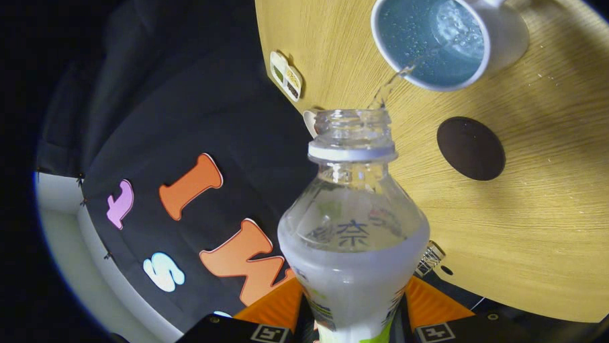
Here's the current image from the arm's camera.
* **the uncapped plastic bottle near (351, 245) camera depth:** 72mm
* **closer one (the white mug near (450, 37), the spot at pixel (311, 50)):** the white mug near (450, 37)
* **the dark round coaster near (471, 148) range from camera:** 235mm
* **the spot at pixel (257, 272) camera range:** 693mm
